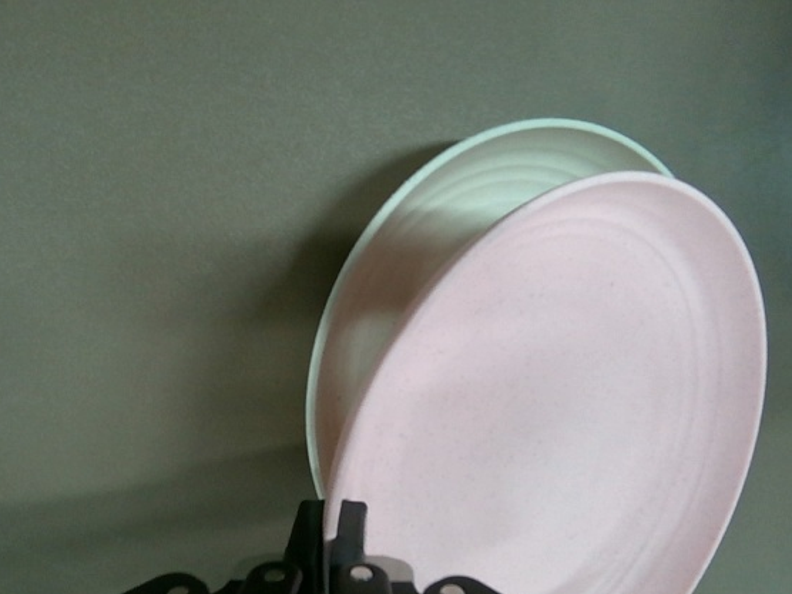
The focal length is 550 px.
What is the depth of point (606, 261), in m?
0.168
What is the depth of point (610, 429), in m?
0.199
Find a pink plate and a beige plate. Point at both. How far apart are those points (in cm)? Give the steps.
Pink plate: pixel (573, 413), depth ≈ 19.0 cm
Beige plate: pixel (473, 187), depth ≈ 19.4 cm
Gap in the image plane ≈ 8.6 cm
Depth gap = 19.4 - 19.0 = 0.4 cm
Total distance = √(gap in the image plane² + depth gap²) = √(8.6² + 0.4²) = 8.6 cm
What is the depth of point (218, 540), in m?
0.196
